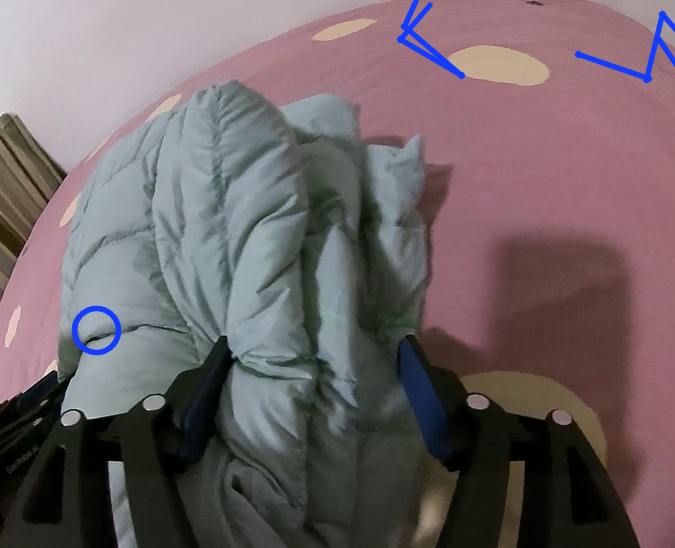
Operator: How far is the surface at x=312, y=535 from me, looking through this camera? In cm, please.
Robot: 7.9
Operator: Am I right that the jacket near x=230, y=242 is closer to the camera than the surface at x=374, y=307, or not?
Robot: Yes
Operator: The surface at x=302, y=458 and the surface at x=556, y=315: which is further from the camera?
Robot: surface at x=556, y=315
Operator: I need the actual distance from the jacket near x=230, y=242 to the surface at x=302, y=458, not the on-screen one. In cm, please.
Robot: 7.7
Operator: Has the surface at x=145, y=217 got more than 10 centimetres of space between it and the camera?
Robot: Yes
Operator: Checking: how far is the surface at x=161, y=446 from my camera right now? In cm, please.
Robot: 5.8
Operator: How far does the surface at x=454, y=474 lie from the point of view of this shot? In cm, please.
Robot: 8.6
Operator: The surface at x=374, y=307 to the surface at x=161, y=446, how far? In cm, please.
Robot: 9.4
